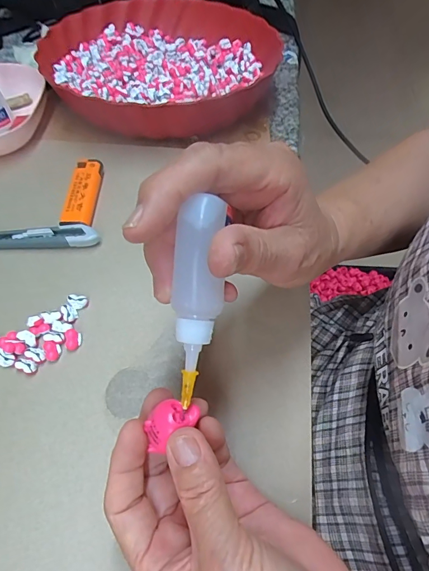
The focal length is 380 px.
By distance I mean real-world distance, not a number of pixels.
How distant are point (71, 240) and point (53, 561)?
0.225 meters

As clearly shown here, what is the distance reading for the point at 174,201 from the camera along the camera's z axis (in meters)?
0.148

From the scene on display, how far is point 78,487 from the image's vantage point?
0.210 metres

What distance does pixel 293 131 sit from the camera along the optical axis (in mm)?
439

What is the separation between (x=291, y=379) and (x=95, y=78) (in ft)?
1.267

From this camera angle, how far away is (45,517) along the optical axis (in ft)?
0.652

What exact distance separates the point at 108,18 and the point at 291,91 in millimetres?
232

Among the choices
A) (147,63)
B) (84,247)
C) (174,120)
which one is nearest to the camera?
(84,247)

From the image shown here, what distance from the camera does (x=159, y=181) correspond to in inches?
5.79

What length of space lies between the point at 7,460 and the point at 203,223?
0.187 metres

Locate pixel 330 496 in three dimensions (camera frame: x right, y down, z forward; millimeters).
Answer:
(87, 158, 259)

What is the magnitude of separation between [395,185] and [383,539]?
0.824 ft

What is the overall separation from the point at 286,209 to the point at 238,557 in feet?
0.493

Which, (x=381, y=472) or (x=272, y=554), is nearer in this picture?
(x=272, y=554)

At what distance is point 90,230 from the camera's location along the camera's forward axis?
32.1 centimetres

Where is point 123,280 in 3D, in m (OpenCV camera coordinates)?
(-0.070, -0.002, 0.302)

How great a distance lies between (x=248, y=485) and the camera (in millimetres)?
192

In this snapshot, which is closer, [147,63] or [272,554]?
[272,554]

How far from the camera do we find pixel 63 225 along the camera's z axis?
0.324 m

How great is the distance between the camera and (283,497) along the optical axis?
0.207 m

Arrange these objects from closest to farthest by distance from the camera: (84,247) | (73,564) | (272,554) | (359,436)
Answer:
(272,554) → (73,564) → (359,436) → (84,247)

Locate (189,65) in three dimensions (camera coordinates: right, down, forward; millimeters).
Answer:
(-27, -252, 488)

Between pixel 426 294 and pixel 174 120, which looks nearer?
pixel 426 294
